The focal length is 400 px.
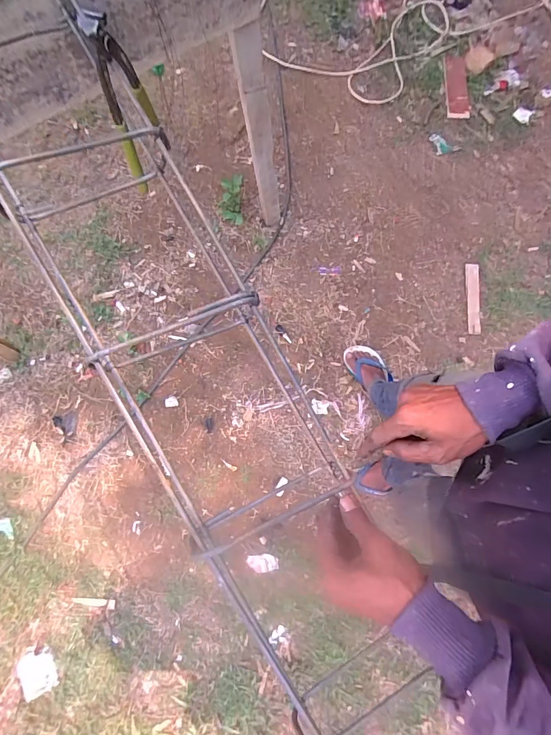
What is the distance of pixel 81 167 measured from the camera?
144.7 centimetres

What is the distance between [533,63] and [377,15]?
630 millimetres

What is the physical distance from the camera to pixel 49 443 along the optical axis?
123.1 cm

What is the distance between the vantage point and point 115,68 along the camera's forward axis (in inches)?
18.07

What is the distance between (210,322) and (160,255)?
1.011 ft

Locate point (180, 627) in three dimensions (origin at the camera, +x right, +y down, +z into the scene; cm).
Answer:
(-27.8, 76.4, 115.9)

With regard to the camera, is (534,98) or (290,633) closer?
(290,633)

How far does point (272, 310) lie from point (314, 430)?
1.359ft

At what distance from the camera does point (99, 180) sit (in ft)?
4.72

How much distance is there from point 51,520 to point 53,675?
1.414 feet

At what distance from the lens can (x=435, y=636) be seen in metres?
0.31

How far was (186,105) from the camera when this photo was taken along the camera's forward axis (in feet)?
4.86

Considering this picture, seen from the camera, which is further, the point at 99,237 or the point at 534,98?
the point at 534,98

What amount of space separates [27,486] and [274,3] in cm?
202.3

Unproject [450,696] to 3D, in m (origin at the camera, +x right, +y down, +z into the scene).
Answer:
(0.133, 0.251, 0.303)

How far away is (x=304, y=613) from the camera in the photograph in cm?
117.3

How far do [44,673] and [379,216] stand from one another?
176.0 cm

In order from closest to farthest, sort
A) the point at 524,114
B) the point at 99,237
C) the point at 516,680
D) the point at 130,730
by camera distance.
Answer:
the point at 516,680
the point at 130,730
the point at 99,237
the point at 524,114

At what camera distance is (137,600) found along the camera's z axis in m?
1.17

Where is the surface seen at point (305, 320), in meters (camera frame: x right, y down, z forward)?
(0.101, -0.156, 1.333)

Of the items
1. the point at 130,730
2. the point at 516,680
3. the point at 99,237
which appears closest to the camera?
the point at 516,680

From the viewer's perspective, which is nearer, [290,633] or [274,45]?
[290,633]

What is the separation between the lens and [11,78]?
60.1 cm
